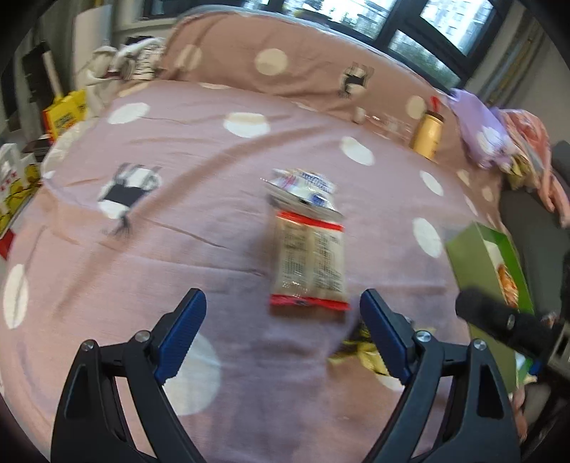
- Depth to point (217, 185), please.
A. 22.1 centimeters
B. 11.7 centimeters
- A
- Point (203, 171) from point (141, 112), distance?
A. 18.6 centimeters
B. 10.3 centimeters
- A
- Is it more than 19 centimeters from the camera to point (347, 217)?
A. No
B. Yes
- B
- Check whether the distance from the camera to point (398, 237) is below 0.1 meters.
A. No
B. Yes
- A
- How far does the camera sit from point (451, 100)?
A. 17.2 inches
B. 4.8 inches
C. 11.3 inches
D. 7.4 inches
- A
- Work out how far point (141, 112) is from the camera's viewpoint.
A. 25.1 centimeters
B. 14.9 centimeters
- A
